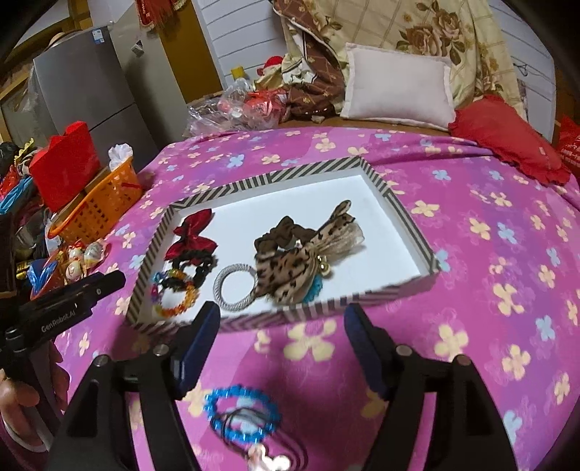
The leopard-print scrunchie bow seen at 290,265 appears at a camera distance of eighteen centimetres.
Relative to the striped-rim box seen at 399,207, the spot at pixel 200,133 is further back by fifty-one centimetres.
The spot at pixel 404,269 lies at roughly twenty centimetres from the camera.
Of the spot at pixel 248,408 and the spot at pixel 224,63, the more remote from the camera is the spot at pixel 224,63.
